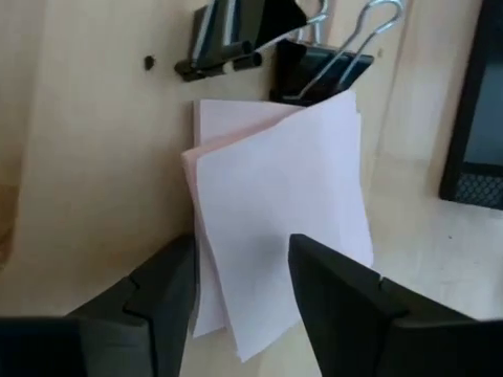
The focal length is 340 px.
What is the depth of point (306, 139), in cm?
11.4
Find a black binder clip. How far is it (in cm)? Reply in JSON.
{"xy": [241, 26], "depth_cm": 8.9}
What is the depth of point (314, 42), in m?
0.120
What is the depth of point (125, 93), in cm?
8.9
